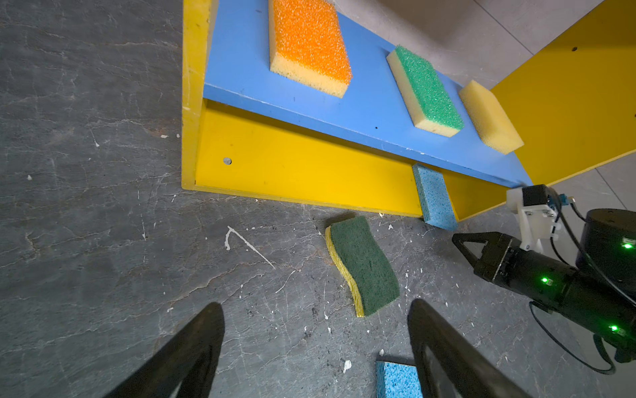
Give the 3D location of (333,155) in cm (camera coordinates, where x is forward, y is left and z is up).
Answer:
(36.5, -2.4, 6.7)

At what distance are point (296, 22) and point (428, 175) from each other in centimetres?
36.9

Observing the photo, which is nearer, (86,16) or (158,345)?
(158,345)

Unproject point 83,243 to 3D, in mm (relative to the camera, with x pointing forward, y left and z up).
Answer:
(194, 203, -35)

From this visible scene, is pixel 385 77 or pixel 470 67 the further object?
pixel 470 67

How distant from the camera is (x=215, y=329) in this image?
0.304 feet

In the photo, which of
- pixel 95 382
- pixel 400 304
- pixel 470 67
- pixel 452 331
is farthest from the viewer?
pixel 470 67

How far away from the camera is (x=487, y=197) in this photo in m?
0.420

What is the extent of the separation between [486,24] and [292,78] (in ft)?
1.871

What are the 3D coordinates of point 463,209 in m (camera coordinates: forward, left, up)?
(0.459, -0.295, -0.019)

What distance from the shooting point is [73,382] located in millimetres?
164

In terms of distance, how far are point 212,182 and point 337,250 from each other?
0.550 feet

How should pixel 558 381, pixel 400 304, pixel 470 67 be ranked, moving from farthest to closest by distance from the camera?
pixel 470 67 → pixel 558 381 → pixel 400 304

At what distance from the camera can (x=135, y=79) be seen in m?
0.273

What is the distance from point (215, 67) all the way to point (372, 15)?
0.442m

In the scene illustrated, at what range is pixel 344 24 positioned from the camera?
11.26 inches

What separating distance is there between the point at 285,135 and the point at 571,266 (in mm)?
388

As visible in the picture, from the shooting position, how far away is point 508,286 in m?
0.313

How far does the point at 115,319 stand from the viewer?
186mm

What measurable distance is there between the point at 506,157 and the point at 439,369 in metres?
0.398

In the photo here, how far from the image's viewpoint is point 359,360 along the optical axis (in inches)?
10.42

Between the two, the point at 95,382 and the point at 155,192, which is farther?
the point at 155,192

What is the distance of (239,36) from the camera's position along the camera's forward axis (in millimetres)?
178
